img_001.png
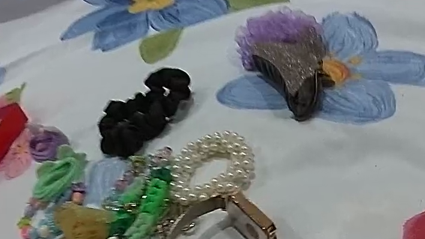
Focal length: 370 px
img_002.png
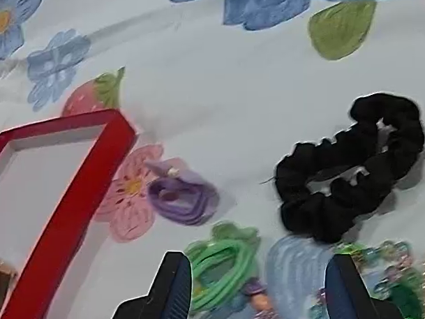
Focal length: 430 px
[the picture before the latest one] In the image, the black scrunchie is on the left.
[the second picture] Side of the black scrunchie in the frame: right.
